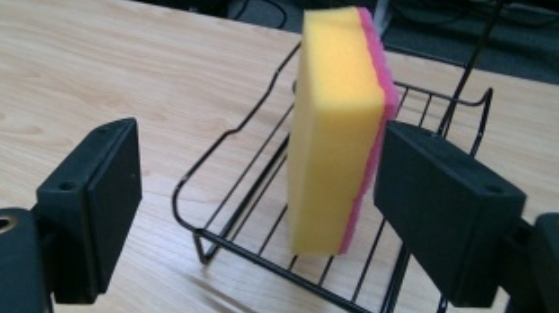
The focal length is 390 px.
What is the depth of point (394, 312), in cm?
22.1
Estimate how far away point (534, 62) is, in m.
1.446
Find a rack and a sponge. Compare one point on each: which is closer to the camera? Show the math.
Rack: pixel (232, 218), depth: about 26.8 cm
Sponge: pixel (346, 96), depth: about 13.9 cm
Depths: 13.9 < 26.8
Closer to the camera: sponge
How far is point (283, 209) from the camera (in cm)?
27.2
